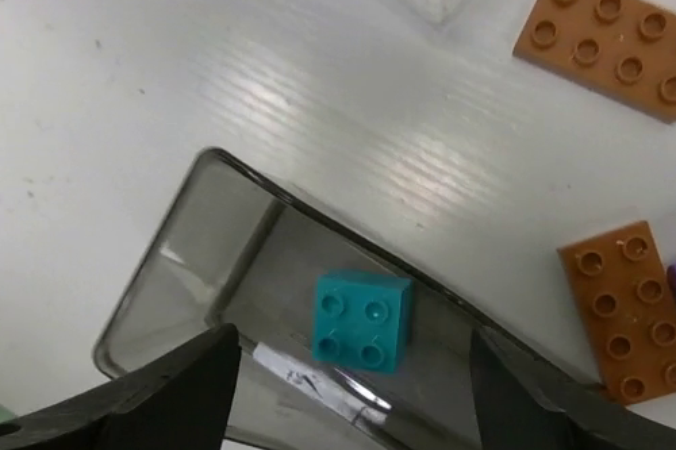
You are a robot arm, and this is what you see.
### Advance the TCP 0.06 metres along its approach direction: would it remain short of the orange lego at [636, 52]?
yes

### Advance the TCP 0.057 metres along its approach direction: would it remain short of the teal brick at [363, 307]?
no

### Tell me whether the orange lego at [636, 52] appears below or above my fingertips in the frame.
above

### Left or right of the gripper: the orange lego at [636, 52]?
right

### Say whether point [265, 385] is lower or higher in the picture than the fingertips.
lower

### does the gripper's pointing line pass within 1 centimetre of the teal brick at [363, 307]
no

